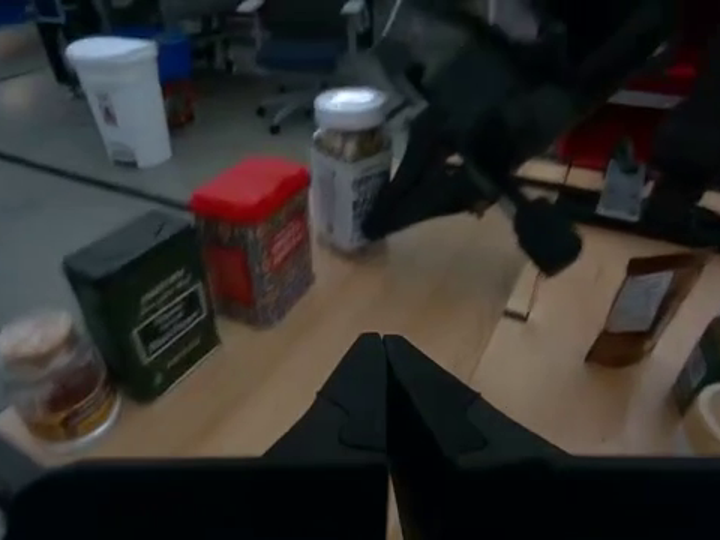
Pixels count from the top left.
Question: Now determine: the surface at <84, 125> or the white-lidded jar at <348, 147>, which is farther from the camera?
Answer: the surface at <84, 125>

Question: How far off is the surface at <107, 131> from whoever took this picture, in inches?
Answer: about 102.7 in

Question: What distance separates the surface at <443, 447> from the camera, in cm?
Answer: about 6.2 cm

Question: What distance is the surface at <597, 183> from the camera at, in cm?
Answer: about 76.0 cm

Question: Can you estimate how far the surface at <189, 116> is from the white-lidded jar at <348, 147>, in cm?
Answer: about 326.9 cm

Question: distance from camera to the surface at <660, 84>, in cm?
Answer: about 164.8 cm

